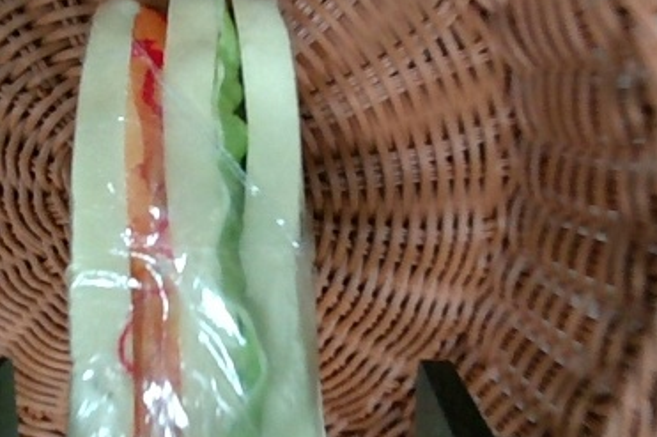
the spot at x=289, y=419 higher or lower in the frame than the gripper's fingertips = lower
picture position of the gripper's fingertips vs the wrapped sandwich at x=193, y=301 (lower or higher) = lower
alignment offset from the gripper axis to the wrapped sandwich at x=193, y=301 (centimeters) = left by 0.3 / up by 2.7
